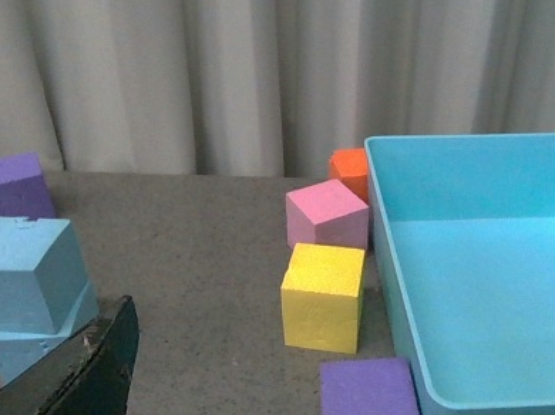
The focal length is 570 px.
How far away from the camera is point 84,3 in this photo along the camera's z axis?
626 millimetres

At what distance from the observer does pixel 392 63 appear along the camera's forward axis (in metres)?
0.674

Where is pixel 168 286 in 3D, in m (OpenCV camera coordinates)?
(-0.102, 0.074, 0.544)

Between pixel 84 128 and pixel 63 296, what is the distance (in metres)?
0.357

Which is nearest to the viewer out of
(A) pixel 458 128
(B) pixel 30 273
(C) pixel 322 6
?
(B) pixel 30 273

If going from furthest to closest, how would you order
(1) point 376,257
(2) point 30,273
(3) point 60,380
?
1. (1) point 376,257
2. (2) point 30,273
3. (3) point 60,380

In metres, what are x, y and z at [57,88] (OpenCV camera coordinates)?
(-0.269, -0.146, 0.705)

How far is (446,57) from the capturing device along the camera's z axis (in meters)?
0.639

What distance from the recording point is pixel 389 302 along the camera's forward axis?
18.09 inches

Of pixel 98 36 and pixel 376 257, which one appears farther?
pixel 98 36

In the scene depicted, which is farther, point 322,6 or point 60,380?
point 322,6

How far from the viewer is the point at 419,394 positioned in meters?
0.336

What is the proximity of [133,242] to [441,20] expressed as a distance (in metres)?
0.421

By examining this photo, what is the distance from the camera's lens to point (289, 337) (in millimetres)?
468

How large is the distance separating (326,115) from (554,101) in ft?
0.899

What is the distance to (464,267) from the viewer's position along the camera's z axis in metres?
0.541

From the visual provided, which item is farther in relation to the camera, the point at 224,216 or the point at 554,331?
the point at 224,216

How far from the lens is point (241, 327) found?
0.493 meters

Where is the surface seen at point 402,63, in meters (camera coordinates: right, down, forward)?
(0.153, -0.177, 0.680)

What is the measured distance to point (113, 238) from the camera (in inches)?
24.26

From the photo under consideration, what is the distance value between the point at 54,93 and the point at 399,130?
17.08 inches

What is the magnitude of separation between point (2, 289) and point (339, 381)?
233 millimetres

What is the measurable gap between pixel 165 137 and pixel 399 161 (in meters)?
0.290
